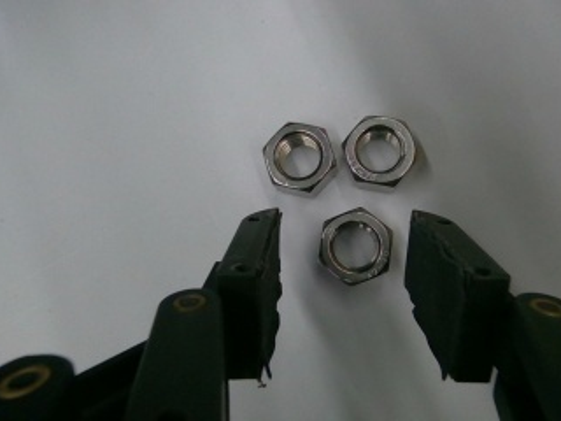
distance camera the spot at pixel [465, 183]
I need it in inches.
4.7 in
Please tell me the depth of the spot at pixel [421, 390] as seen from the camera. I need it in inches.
4.5 in
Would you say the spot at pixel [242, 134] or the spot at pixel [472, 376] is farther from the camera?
the spot at pixel [242, 134]
